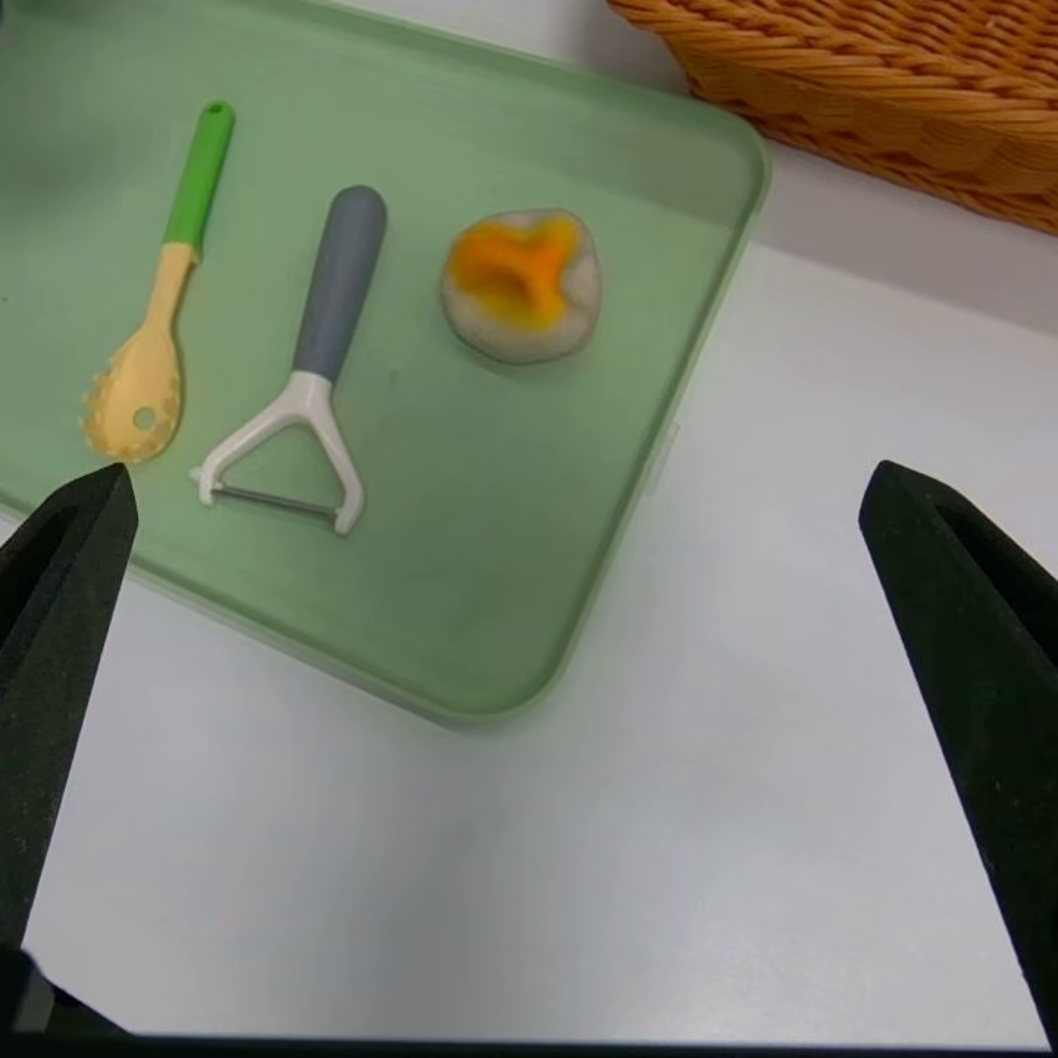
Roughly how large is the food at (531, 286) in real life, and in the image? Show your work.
Physical size ≈ 5.9 cm
Edge pixels: (442, 292), (600, 282)
Apparent size = √((600 − 442)² + (292 − 282)²) = 158 px
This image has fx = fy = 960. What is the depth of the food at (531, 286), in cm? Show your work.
Depth = focal length × physical size ÷ apparent size = 960 × 5.9 ÷ 158 = 35.8 cm
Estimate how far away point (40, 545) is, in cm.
10.4
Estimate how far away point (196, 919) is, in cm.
33.7
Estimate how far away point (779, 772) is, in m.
0.32
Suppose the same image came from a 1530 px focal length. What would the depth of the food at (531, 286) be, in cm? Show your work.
Depth = focal length × physical size ÷ apparent size = 1530 × 5.9 ÷ 158 = 57.1 cm
